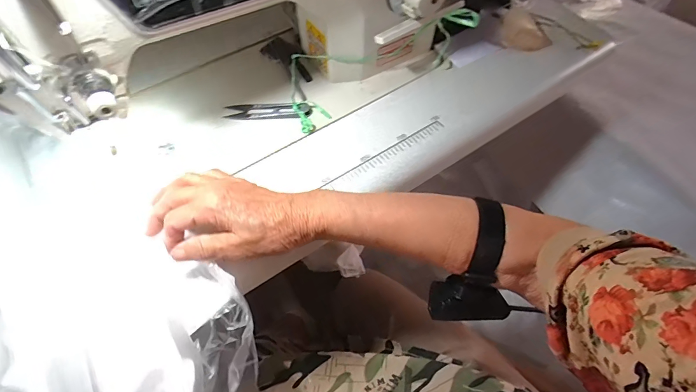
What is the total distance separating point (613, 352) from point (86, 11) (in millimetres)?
406

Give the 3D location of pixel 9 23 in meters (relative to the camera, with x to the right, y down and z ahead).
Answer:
(-0.216, -0.110, 0.234)

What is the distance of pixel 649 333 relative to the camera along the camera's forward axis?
204 millimetres

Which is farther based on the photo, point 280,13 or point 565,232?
point 280,13

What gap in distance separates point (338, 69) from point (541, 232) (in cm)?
28.3

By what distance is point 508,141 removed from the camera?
68.2 centimetres

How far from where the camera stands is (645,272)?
0.725ft

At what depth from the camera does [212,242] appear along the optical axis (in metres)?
0.299

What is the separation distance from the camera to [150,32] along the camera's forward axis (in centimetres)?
28.1

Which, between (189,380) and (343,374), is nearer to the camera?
(189,380)

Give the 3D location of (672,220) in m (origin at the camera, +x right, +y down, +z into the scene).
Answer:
(0.482, 0.036, 0.545)

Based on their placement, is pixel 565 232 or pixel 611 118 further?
pixel 611 118

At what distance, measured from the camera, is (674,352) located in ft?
0.628

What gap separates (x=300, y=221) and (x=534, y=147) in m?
0.515

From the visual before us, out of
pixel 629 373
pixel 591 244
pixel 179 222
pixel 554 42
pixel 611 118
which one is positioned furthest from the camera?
pixel 611 118

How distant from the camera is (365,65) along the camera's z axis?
0.437 m

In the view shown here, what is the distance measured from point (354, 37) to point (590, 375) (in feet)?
1.216

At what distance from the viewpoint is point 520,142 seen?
0.665 meters

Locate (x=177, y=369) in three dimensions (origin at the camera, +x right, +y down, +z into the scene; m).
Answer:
(-0.110, 0.112, 0.237)

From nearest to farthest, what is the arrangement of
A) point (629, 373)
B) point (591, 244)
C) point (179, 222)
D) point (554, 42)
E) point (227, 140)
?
point (629, 373), point (591, 244), point (179, 222), point (227, 140), point (554, 42)

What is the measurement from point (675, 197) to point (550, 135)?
190 mm

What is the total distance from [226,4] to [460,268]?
11.27 inches

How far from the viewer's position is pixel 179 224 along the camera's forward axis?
0.300 m
